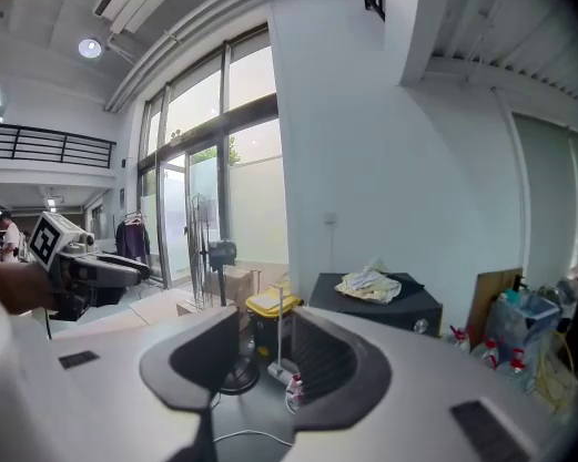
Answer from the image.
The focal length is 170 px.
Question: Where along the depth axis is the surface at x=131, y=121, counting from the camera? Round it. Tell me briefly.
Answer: The surface at x=131, y=121 lies at roughly 240 cm from the camera.

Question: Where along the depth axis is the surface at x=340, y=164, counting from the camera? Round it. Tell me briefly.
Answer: The surface at x=340, y=164 lies at roughly 132 cm from the camera.

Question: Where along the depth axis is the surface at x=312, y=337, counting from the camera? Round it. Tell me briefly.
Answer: The surface at x=312, y=337 lies at roughly 9 cm from the camera.

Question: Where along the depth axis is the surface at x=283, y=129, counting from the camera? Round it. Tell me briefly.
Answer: The surface at x=283, y=129 lies at roughly 143 cm from the camera.

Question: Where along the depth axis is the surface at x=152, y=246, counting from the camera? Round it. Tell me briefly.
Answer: The surface at x=152, y=246 lies at roughly 268 cm from the camera.

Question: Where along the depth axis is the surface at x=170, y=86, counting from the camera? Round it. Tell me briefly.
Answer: The surface at x=170, y=86 lies at roughly 231 cm from the camera.

